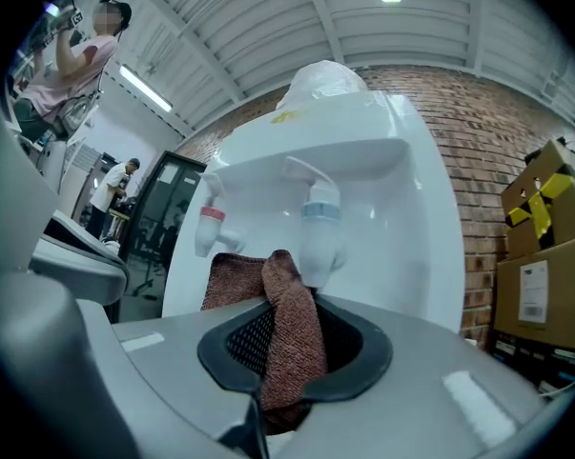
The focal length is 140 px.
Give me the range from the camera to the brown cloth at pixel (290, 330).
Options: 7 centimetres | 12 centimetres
7 centimetres

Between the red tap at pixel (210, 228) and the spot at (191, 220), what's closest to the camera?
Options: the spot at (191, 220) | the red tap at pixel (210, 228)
the red tap at pixel (210, 228)

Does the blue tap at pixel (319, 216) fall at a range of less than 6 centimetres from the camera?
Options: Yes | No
No

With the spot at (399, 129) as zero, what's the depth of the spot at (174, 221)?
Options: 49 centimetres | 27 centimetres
49 centimetres

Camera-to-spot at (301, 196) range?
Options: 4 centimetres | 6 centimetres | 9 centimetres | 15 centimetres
15 centimetres

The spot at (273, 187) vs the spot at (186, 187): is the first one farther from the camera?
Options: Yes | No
No

